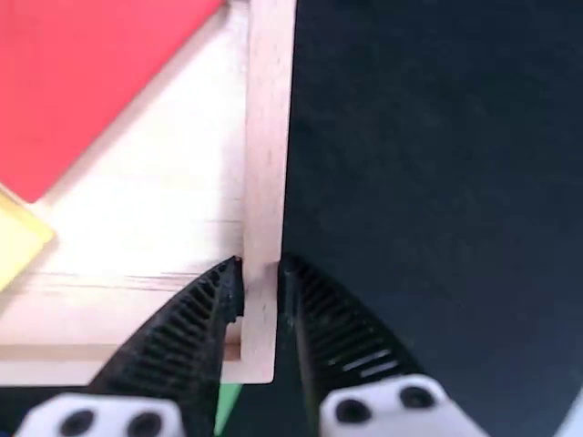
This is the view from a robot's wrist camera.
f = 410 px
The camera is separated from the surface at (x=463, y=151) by 173 mm.
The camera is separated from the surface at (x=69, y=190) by 126 mm.
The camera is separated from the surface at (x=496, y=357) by 253 mm.
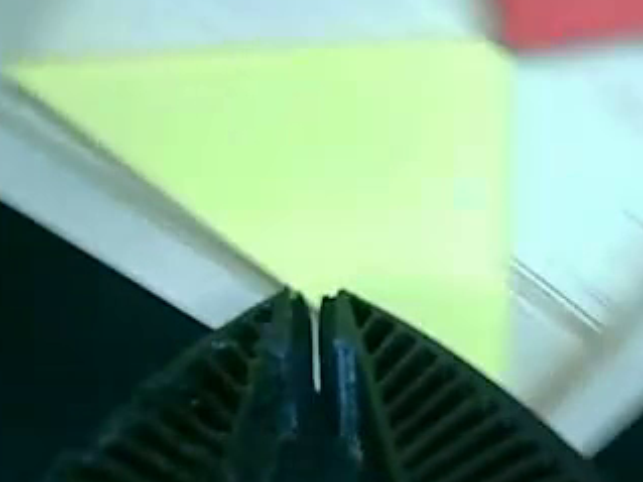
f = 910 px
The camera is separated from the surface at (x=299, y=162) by 144 mm.
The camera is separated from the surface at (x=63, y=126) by 140 mm.
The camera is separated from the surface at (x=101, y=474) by 97 mm.
